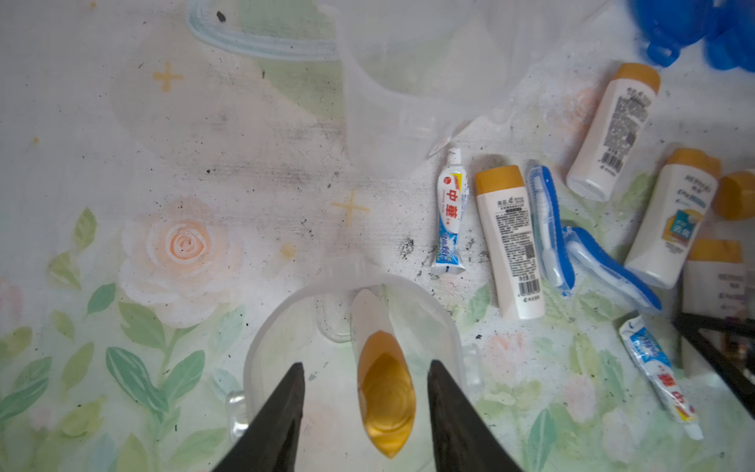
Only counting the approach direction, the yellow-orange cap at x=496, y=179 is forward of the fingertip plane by 15 cm.
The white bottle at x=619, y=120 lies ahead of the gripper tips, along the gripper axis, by 18 cm.
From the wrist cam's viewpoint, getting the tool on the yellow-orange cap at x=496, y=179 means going up.
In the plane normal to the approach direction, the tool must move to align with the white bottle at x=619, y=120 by 22 cm right and 6 cm up.
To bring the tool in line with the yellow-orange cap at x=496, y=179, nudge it right.
